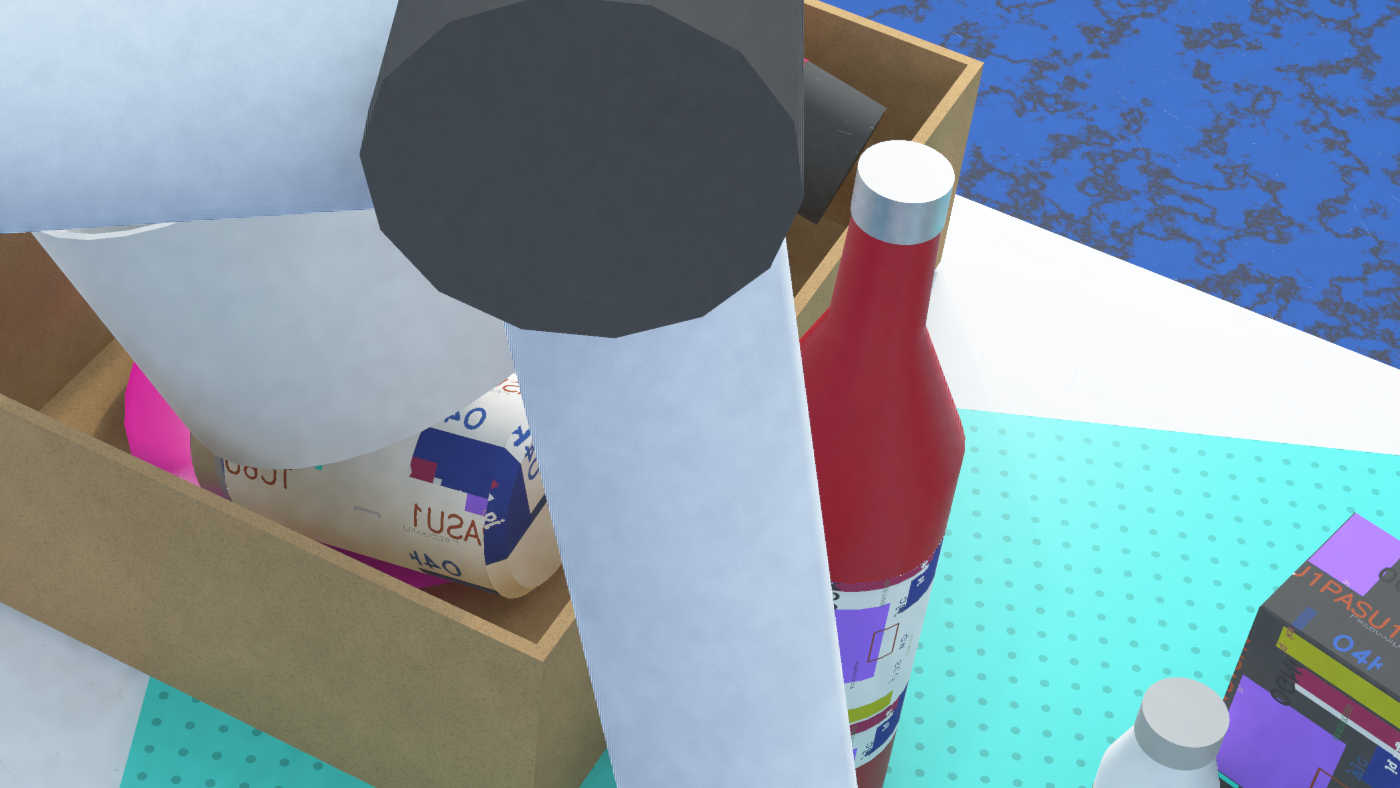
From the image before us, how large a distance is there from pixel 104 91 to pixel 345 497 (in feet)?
1.65

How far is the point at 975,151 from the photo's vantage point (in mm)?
2536

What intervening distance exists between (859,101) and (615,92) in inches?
25.64

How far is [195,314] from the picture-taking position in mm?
847

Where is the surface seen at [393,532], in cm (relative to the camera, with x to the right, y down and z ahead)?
(-11.8, 5.3, 94.7)

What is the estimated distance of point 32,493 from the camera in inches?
36.58

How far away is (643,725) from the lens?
0.59 meters

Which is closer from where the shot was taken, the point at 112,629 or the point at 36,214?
the point at 36,214

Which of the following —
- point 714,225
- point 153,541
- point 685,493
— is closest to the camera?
point 714,225

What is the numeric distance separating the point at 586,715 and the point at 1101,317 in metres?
0.38

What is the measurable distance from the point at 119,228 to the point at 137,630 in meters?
0.16

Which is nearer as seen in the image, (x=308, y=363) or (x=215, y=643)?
(x=308, y=363)

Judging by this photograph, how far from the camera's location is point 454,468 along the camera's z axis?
92.9 centimetres

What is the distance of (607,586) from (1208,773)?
0.37 metres

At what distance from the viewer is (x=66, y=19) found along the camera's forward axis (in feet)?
1.49

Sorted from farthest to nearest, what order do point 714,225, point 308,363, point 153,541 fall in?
point 153,541 → point 308,363 → point 714,225

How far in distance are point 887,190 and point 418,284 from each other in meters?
0.18

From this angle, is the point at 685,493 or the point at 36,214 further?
the point at 685,493

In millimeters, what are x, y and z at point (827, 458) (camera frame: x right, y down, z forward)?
(42, 21, 810)

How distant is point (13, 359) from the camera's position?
3.371 feet

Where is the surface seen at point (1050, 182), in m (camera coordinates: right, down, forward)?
(0.356, -0.215, 2.511)

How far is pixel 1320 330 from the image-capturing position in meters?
2.39

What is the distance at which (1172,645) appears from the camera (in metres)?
1.03
